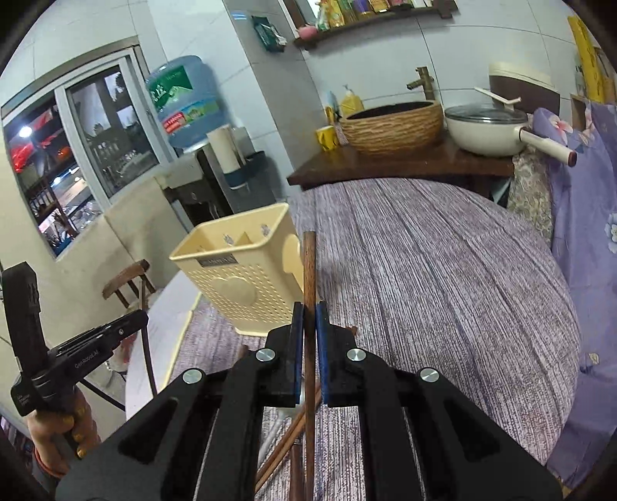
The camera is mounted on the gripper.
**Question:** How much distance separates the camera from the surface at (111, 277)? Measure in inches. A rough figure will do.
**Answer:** 29 inches

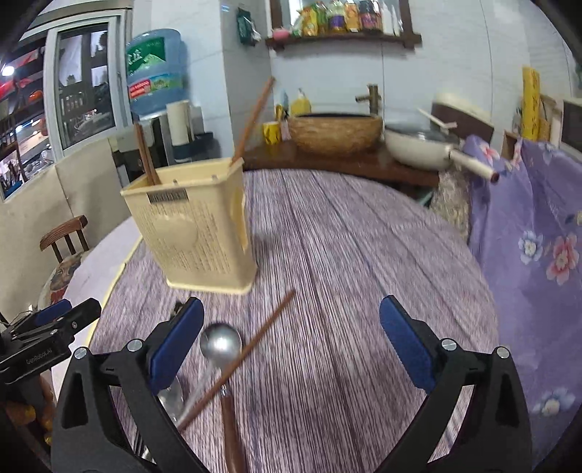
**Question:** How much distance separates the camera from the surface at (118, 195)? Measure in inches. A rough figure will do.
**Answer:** 32 inches

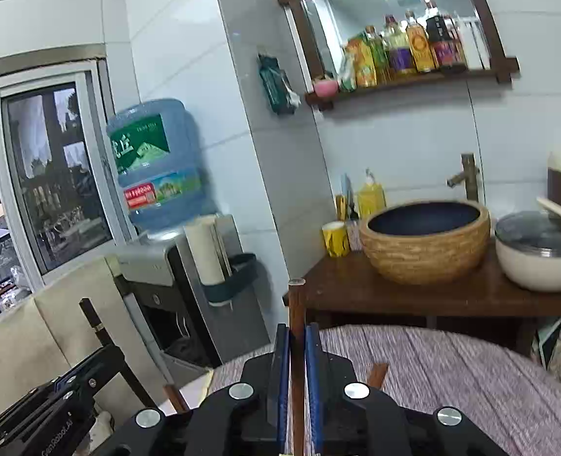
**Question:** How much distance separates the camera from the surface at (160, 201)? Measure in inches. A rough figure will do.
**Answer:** 31 inches

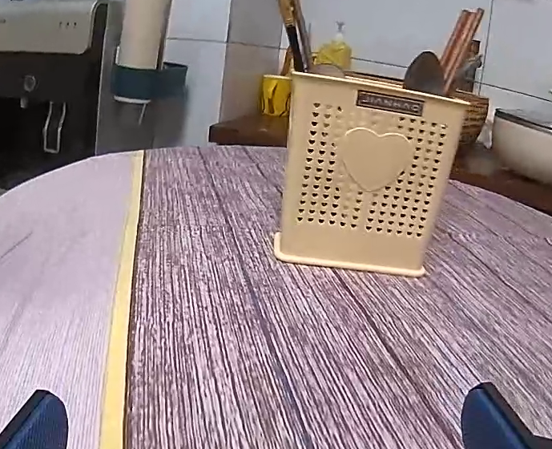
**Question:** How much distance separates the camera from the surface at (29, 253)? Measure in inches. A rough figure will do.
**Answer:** 14 inches

